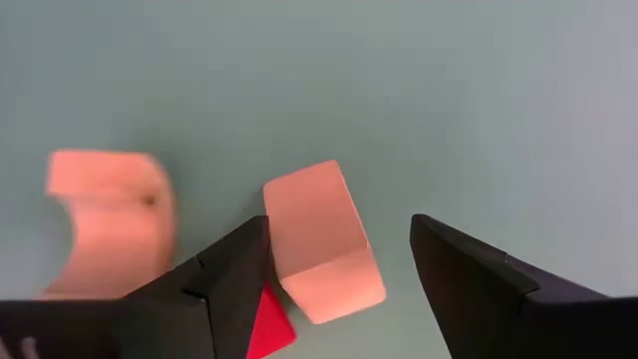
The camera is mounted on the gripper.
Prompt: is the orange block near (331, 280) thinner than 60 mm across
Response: yes

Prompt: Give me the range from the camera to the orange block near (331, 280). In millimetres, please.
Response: 101

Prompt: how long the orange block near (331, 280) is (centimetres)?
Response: 5.2

